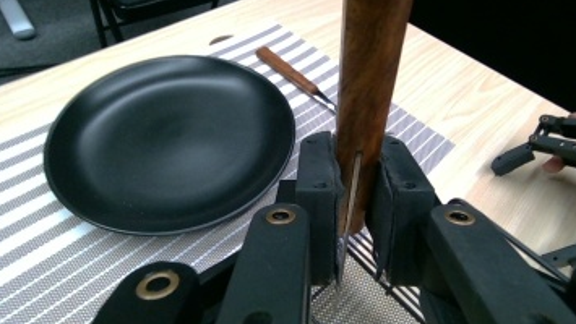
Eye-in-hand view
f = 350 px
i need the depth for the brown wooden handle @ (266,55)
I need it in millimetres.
423 mm from the camera.
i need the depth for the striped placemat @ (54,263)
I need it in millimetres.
256 mm from the camera.
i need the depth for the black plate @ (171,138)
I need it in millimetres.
332 mm from the camera.
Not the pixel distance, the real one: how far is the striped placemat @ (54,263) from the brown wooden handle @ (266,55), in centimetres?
Somewhere around 28.8 cm.
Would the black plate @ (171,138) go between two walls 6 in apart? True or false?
false
